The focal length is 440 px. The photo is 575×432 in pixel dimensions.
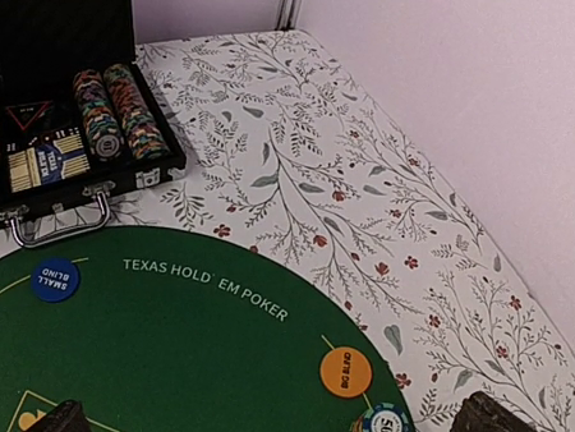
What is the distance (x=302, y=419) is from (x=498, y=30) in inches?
18.34

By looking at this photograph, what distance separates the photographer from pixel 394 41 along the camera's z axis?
0.598 metres

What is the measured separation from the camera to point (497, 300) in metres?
0.467

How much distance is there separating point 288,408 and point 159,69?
19.74 inches

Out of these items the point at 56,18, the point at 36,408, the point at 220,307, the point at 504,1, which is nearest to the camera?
the point at 36,408

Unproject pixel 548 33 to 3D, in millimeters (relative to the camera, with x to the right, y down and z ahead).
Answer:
(286, -195, 387)

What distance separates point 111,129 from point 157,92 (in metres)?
0.145

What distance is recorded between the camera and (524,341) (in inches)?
17.21

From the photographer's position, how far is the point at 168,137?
476mm

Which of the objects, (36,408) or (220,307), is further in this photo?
(220,307)

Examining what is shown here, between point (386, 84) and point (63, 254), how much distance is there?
510mm

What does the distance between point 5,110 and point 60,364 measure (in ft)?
1.109

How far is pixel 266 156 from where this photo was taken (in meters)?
0.535

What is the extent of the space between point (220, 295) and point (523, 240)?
0.368 metres

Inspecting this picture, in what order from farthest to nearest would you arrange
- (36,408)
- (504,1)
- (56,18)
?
(56,18) > (504,1) > (36,408)

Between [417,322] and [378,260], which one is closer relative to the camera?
[417,322]

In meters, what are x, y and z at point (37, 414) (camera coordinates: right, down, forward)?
(-0.201, 0.164, 0.288)

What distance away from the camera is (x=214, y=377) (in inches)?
13.74

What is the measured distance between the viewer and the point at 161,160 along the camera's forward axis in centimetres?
44.7

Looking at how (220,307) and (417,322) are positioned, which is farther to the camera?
(417,322)

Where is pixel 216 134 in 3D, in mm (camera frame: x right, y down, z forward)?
(-90, -103, 542)

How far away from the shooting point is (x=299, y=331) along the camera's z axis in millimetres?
394

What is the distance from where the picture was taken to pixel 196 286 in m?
0.400
